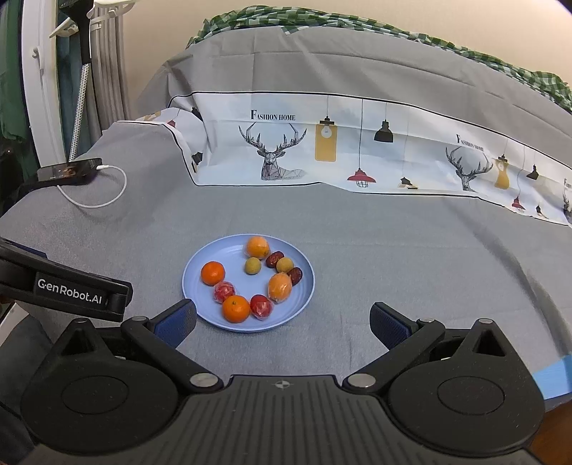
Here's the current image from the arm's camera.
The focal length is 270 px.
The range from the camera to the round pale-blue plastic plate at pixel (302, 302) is 365 millimetres.
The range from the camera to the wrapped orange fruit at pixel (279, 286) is 373 millimetres.
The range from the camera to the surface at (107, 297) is 124 millimetres.
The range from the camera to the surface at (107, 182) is 374 millimetres.
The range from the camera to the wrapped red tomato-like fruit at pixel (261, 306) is 343 millimetres.
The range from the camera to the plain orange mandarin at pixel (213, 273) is 388 millimetres.
